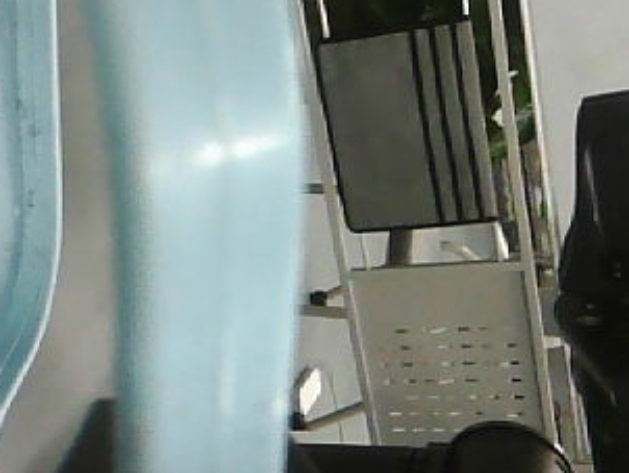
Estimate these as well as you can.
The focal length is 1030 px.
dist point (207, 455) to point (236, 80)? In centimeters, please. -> 3 cm.
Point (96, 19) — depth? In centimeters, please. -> 7 cm.
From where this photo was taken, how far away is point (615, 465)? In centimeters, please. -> 44 cm.
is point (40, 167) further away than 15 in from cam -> No.
